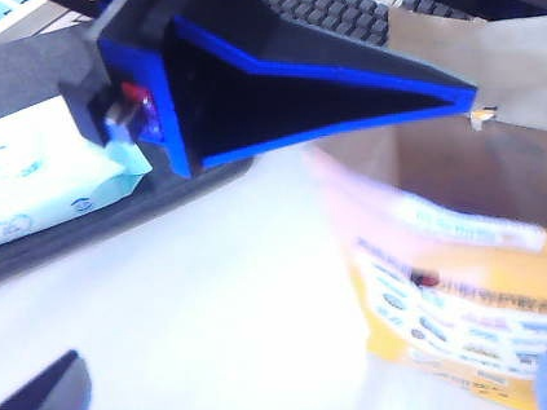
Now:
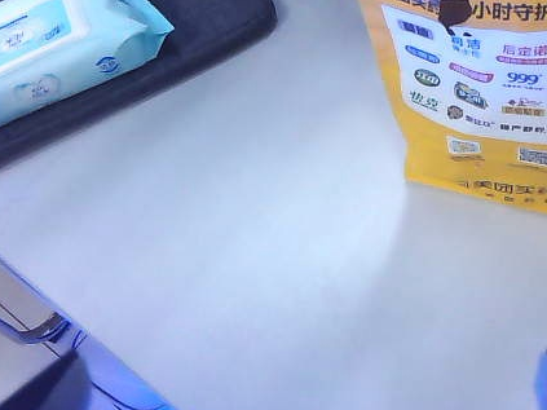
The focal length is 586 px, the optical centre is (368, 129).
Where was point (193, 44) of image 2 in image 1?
[169, 181]
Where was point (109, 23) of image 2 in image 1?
[88, 165]
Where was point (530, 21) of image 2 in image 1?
[493, 303]
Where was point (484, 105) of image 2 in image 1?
[445, 340]
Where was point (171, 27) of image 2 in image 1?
[149, 168]
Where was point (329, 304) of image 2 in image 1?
out of view
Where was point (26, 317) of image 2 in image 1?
out of view
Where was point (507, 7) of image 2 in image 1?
[472, 290]
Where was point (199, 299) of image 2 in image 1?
out of view
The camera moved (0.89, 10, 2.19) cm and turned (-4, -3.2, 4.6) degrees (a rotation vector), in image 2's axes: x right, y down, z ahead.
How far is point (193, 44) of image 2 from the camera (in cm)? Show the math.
In image 1: (169, 181)
Lens distortion: small
With the camera's turn undone = (169, 181) rotated by (4, 3.2, -4.6) degrees = (209, 154)
Disparity in y = 154 - 44 = 110 px
Pixels from centre = 154 - 129 = 25 px
Depth = (focal length · move down - pixels from centre · move ahead) / disparity = (586 · 10 - 25 · 2.19) / 110 = (5860 - 54.75) / 110 = 5805.25 / 110 = 52.8 cm
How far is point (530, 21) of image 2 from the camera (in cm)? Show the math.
In image 1: (493, 303)
Lens distortion: small
With the camera's turn undone = (493, 303) rotated by (4, 3.2, -4.6) degrees = (537, 250)
Disparity in y = 250 - 21 = 229 px
Pixels from centre = 250 - 129 = 121 px
Depth = (focal length · move down - pixels from centre · move ahead) / disparity = (586 · 10 - 121 · 2.19) / 229 = (5860 - 264.99) / 229 = 5595.01 / 229 = 24.4 cm
